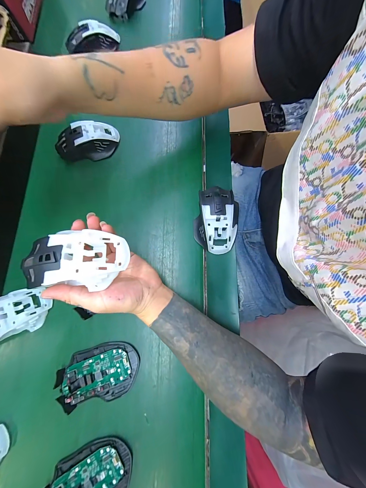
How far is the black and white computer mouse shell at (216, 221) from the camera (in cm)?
31.8
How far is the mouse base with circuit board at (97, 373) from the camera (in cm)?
27.3
